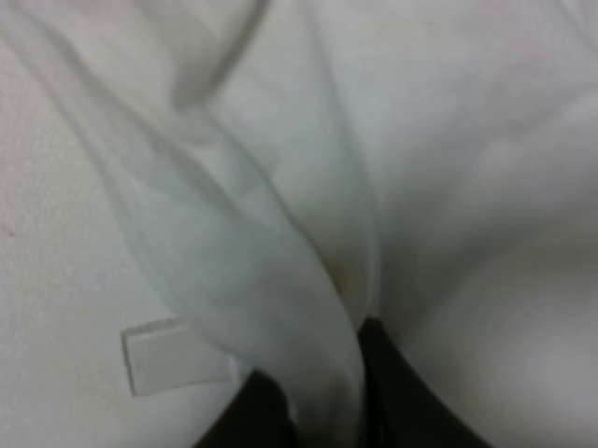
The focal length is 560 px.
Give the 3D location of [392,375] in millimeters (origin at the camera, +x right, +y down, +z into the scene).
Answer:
(15, 25, 97)

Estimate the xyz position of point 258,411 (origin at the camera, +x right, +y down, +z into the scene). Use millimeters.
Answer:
(-7, 28, 88)

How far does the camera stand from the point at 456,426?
83mm

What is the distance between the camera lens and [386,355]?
0.104 metres

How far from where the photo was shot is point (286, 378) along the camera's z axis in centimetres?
9.9

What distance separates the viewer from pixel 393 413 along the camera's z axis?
8.7 cm

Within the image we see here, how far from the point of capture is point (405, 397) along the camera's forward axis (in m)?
0.091

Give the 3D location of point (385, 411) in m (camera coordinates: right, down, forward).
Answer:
(0.012, 0.028, 0.087)

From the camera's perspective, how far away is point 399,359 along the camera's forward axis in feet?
0.338

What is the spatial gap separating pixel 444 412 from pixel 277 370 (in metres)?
0.029

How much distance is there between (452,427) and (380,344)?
27 millimetres

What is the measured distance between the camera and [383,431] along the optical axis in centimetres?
8.8

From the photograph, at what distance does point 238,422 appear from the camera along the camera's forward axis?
0.279 feet

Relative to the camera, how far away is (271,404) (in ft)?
0.294
